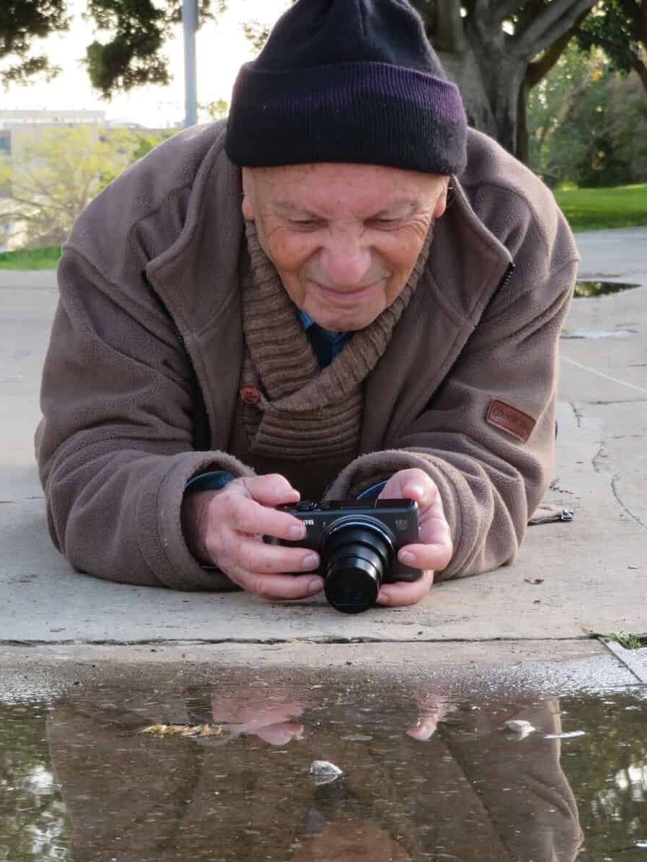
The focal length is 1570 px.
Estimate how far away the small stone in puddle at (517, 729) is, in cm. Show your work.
Edges: (506, 721), (530, 735)
Real size ≈ 4.5 cm
Size in pixels = sqrt((530 - 506)^2 + (735 - 721)^2) = 28 px
Depth = focal length * real size / size in pixels = 1570 * 4.5 / 28 = 252.3 cm
